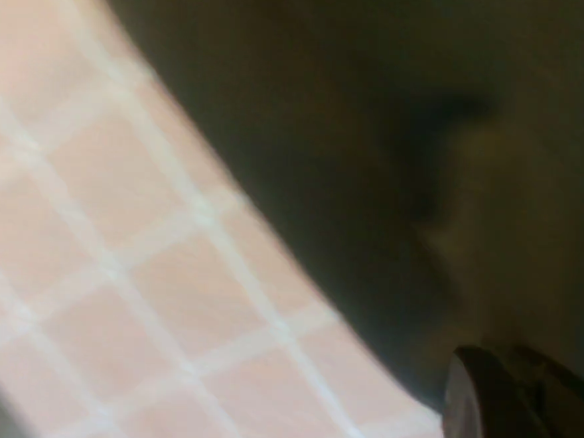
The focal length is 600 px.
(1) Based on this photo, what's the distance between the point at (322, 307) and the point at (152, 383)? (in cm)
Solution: Approx. 6.9cm
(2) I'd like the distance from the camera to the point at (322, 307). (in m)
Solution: Approx. 0.183m
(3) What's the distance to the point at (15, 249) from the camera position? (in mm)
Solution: Approx. 200mm
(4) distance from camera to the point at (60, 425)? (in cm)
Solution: Approx. 22.1cm
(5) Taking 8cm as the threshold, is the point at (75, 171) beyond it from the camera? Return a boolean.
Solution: True
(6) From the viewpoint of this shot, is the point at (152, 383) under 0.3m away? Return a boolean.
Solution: True
